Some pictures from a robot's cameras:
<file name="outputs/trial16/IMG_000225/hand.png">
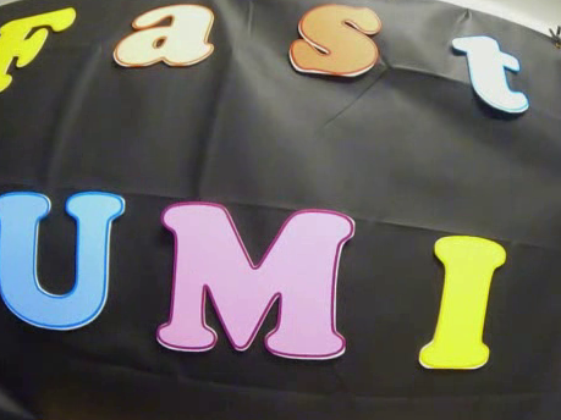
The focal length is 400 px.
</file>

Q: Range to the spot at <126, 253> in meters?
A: 0.696
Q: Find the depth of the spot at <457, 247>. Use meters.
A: 0.693
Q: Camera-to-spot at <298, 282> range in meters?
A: 0.671
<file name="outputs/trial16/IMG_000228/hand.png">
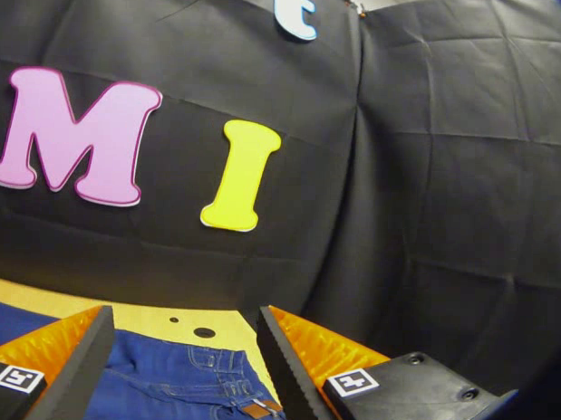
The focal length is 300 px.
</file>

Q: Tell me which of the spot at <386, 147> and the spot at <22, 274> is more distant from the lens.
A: spot at <386, 147>
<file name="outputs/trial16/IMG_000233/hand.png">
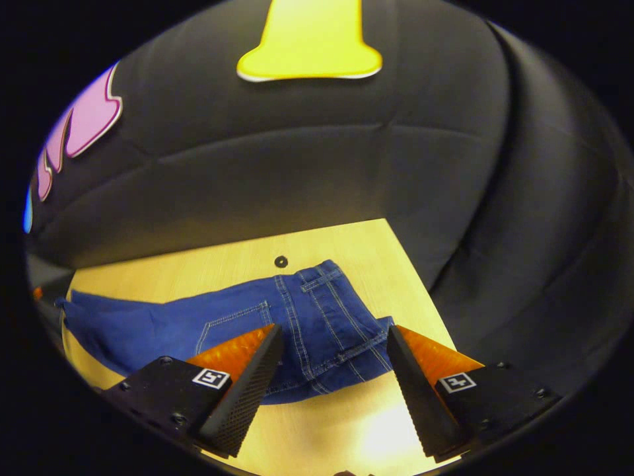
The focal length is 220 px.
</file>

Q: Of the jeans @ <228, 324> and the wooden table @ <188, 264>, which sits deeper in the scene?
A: wooden table
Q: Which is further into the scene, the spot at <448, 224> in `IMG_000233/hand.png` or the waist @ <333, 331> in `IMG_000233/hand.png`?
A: spot at <448, 224> in `IMG_000233/hand.png`
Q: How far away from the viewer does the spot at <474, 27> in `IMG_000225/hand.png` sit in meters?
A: 0.883
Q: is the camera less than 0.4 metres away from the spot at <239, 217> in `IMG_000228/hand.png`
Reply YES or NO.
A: NO.
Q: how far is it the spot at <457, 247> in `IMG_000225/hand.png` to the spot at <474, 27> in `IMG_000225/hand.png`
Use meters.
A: 0.723
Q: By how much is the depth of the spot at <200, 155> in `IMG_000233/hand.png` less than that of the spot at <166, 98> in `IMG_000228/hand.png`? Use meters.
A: 0.322
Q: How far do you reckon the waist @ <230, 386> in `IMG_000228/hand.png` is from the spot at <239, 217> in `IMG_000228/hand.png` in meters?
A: 0.442
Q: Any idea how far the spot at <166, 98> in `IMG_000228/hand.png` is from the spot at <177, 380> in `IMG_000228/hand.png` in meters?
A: 0.642
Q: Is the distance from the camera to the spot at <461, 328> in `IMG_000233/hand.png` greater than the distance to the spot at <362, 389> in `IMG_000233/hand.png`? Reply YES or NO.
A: YES.
